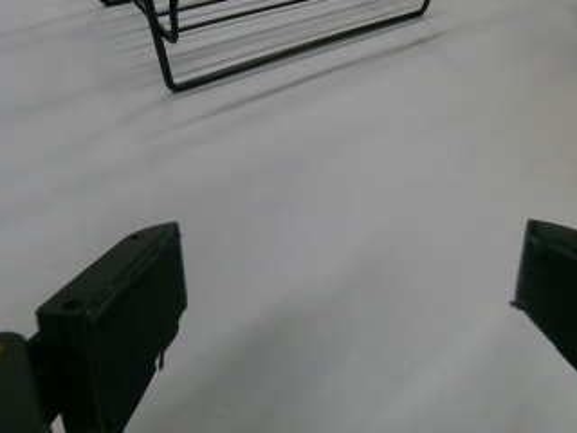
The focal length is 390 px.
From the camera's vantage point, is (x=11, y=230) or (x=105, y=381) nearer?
(x=105, y=381)

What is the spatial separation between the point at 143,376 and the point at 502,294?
5.28 inches

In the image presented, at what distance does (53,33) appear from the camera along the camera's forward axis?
244 millimetres

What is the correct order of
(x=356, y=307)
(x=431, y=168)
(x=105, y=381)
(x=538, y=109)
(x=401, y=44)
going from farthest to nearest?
(x=401, y=44), (x=538, y=109), (x=431, y=168), (x=356, y=307), (x=105, y=381)

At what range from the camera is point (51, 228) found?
6.33 inches

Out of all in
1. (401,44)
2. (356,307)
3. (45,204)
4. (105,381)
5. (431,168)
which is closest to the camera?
(105,381)

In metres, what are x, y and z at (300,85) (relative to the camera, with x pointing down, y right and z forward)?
(-0.075, 0.007, 0.225)

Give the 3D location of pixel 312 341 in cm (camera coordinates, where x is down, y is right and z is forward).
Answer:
(4.4, 0.9, 13.7)

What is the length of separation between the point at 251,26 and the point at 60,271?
0.194 m

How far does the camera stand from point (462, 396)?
0.127 meters

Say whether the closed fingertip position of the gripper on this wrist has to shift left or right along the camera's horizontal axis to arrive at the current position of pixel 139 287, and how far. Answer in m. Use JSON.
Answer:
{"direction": "left", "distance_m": 0.044}

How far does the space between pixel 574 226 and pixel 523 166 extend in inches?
1.53

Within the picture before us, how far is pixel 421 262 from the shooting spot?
158mm

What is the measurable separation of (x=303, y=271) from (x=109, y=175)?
98mm

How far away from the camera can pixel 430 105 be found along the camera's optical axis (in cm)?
22.0

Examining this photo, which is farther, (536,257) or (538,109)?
(538,109)

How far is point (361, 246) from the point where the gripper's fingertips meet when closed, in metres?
0.051

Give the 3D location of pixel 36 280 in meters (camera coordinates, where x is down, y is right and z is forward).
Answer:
(0.023, -0.091, 0.147)

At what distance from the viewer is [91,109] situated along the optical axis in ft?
0.672

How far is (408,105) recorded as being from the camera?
21.9 centimetres

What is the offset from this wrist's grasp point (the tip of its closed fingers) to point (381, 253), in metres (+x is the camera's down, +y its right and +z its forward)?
(0.008, 0.022, 0.047)

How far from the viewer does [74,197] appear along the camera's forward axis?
0.171 m

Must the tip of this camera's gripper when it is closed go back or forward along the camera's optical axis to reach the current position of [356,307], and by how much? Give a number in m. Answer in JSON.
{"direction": "forward", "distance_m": 0.032}

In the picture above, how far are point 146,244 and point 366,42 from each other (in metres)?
0.227

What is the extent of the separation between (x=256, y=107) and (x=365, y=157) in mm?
65

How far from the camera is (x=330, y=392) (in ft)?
0.416

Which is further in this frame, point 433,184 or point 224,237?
point 433,184
